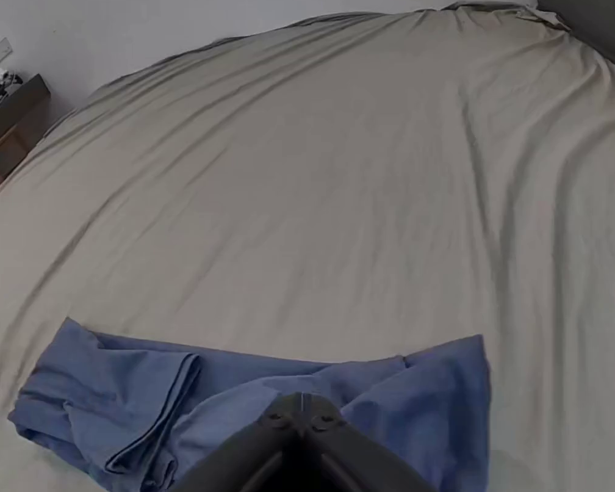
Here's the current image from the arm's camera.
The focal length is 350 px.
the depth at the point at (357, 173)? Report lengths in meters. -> Roughly 0.443 m
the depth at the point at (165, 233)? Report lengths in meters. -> Roughly 0.453 m
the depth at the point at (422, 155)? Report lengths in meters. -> Roughly 0.439 m
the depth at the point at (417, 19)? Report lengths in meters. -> Roughly 0.942 m
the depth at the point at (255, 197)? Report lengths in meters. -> Roughly 0.457 m
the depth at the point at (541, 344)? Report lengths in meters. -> Roughly 0.240 m
